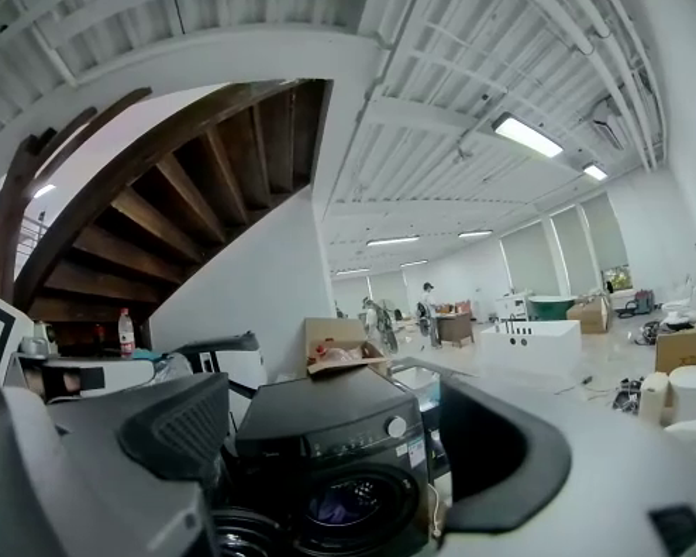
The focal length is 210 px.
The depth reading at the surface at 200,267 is 1.7 m.
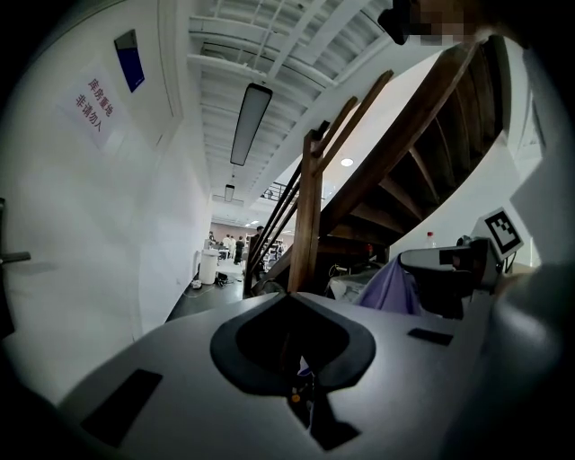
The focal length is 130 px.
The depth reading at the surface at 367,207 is 1.0 m.
